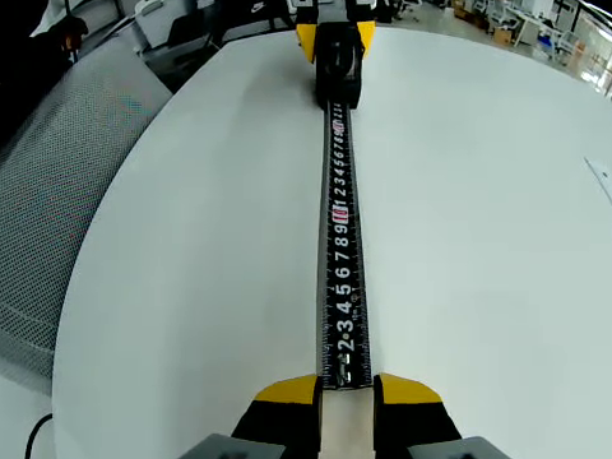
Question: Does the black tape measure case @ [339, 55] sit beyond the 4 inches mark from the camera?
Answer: yes

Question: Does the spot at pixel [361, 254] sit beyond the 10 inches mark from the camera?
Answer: no

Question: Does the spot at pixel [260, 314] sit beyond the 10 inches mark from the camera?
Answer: no

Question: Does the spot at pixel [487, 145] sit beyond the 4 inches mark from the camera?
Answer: yes

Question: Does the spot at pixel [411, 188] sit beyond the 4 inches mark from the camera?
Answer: yes

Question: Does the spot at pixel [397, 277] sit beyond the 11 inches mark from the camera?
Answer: no

